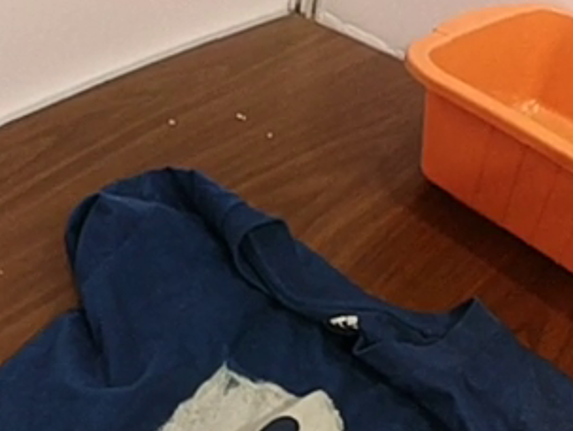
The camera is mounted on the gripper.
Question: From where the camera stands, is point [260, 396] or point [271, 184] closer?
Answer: Point [260, 396].

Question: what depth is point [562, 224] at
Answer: 39.9 cm.

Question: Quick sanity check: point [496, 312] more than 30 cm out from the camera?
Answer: Yes.

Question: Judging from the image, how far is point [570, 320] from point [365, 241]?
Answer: 15.0 cm.

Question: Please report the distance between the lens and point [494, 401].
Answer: 31.2 cm.

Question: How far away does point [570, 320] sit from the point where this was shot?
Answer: 39.4 cm.

